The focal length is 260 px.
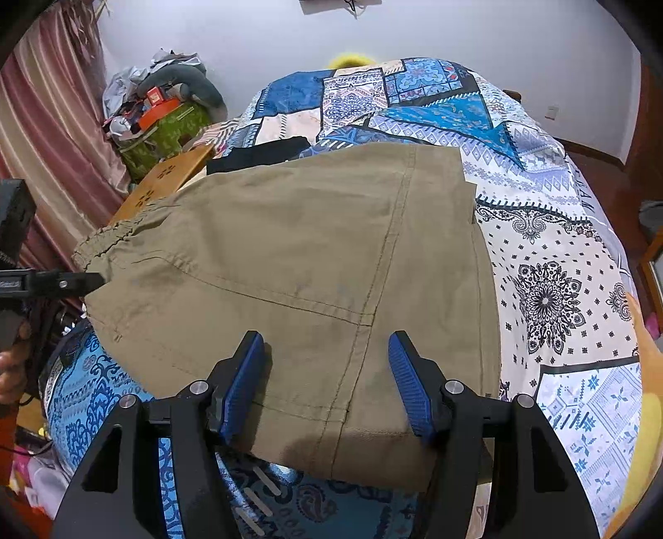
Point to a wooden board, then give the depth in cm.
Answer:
(166,187), 62.1 cm

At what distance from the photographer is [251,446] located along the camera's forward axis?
0.267ft

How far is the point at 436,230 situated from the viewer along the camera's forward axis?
173 mm

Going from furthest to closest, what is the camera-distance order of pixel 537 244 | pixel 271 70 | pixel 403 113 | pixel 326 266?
pixel 271 70
pixel 403 113
pixel 537 244
pixel 326 266

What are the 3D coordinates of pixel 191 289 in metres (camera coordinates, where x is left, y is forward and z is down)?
(0.089, 0.147, 0.012)

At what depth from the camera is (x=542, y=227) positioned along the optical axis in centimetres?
23.2

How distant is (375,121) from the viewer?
0.317 m

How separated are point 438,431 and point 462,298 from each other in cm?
9.5

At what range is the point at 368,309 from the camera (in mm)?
131

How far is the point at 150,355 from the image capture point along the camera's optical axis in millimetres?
113

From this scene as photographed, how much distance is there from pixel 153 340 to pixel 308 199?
0.149m

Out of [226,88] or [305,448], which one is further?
[226,88]

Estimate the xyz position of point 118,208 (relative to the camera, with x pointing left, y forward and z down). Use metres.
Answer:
(1.372, 1.202, -0.408)

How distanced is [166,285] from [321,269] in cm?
10.8

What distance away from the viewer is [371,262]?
153mm

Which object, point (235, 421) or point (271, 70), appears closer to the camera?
point (235, 421)

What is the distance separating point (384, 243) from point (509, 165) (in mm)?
303

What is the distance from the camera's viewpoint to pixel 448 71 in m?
0.439
